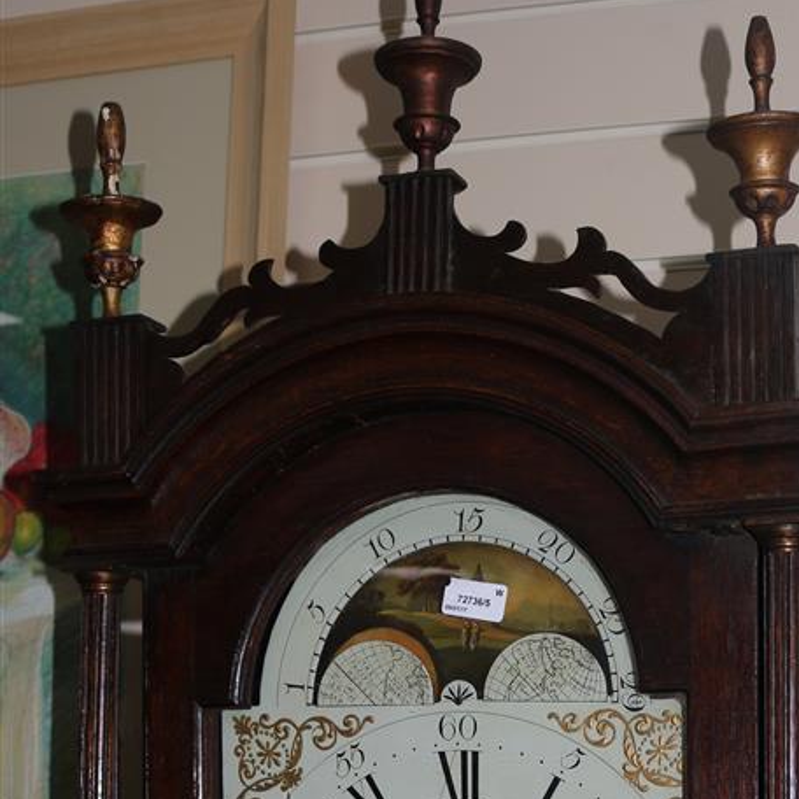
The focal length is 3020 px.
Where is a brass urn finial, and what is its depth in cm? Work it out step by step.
Position in the image: (763, 142)
Edge pixels: (759, 18), (766, 247)
Apparent size = sqrt((766 - 759)^2 + (247 - 18)^2) = 229 px
Physical size ≈ 14.5 cm
Depth = focal length * physical size / apparent size = 3020 * 14.5 / 229 = 191.2 cm
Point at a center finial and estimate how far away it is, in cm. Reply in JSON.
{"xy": [428, 74], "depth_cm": 199.1}
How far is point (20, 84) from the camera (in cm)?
250.3
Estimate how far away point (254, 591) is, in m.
2.024
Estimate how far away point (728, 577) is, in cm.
191.1
